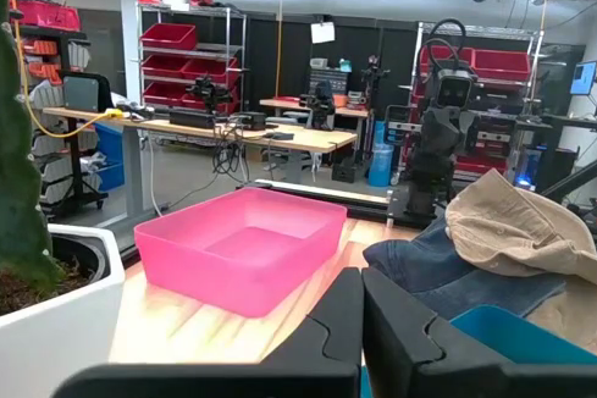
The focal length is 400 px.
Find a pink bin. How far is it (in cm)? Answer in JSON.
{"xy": [243, 247], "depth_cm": 61.0}
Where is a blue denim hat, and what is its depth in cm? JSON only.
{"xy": [443, 270], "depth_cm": 45.6}
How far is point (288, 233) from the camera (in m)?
0.669
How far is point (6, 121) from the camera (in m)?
0.184
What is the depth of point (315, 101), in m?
2.578
